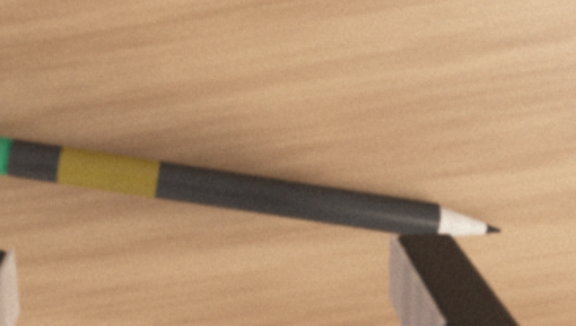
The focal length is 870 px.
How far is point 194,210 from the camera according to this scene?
20.3 centimetres

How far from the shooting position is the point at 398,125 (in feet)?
0.659

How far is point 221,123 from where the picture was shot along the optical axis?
0.197 meters

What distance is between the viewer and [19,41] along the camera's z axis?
18.6cm

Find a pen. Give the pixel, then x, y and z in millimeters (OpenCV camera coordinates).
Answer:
[208, 186], at (-18, 5, 192)

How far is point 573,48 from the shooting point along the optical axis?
19.9 cm

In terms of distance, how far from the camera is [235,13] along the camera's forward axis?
18.9cm

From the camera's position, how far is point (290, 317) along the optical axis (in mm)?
214

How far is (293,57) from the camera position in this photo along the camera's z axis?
0.193 metres
